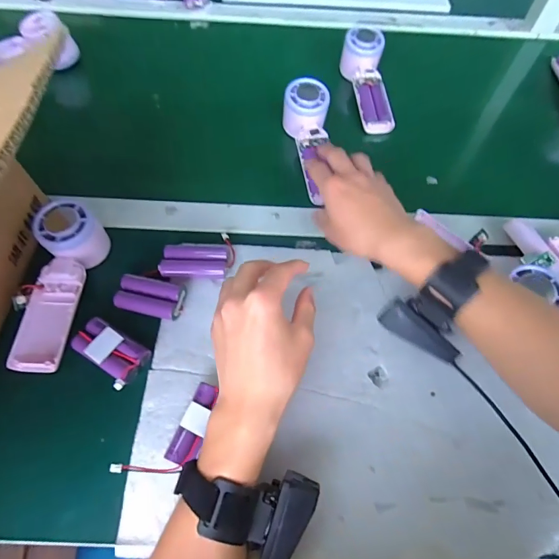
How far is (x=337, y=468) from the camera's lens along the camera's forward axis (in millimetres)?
321

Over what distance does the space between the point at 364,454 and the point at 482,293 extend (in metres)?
0.166

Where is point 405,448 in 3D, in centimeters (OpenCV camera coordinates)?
(10.9, 14.7, 33.2)

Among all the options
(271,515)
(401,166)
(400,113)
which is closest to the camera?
(271,515)

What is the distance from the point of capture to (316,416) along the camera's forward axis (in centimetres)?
33.7

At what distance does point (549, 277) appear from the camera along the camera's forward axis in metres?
0.348

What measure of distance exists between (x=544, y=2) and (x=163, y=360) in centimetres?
78.9

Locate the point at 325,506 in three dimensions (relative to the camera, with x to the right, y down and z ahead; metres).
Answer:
(0.037, 0.182, 0.306)

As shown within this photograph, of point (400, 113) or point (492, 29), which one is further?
point (400, 113)

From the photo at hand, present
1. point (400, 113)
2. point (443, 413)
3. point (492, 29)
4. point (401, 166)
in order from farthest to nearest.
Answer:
point (401, 166) > point (400, 113) > point (492, 29) > point (443, 413)

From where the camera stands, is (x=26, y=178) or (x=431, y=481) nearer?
(x=431, y=481)

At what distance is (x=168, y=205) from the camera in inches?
17.90

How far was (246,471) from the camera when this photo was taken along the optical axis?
0.856 feet

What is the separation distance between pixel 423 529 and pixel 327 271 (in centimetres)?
23.9

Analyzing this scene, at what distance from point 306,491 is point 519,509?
0.178 metres

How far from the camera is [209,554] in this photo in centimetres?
25.3

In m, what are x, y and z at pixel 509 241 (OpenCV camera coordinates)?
(0.255, -0.042, 0.423)

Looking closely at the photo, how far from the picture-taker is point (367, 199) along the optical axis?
34.2 cm

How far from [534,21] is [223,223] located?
639 mm

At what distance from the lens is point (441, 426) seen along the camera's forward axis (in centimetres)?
34.0

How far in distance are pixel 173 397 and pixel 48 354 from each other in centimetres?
12.1

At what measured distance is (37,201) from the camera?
15.92 inches

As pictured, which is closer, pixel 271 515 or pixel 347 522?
pixel 271 515
